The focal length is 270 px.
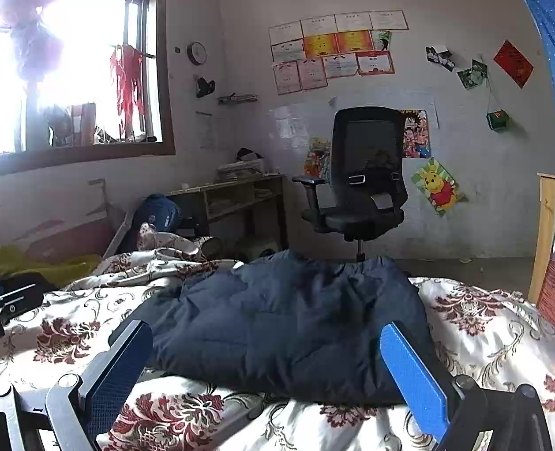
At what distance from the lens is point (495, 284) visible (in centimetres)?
130.7

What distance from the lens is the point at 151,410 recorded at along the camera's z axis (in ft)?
0.93

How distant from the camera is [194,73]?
1740 millimetres

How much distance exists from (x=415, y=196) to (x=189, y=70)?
6.306 feet

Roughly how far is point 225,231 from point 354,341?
6.050 feet

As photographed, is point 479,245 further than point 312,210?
Yes

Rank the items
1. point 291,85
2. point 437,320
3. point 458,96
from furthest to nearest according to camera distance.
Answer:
1. point 291,85
2. point 458,96
3. point 437,320

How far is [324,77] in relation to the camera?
75.81 inches

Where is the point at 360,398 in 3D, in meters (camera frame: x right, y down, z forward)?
(0.113, 0.226, 0.294)

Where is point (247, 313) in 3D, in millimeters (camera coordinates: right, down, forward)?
(-44, 131, 389)

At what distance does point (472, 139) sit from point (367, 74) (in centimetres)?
95.0

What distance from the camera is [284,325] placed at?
1.198 feet

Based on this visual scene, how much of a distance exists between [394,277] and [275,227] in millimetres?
1871

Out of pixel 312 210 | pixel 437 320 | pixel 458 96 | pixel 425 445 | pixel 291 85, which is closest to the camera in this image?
pixel 425 445

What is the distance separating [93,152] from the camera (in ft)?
3.33

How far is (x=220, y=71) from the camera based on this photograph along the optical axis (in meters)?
2.04

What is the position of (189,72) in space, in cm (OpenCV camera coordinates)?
(-62.0, -113.2, 168.5)

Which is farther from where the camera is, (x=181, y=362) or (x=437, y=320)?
(x=437, y=320)

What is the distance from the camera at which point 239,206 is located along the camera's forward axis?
60.16 inches

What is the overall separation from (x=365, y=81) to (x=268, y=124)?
2.893 ft

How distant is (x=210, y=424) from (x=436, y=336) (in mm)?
396

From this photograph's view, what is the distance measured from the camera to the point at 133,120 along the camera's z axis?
4.281 feet

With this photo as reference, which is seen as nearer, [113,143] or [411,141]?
[113,143]
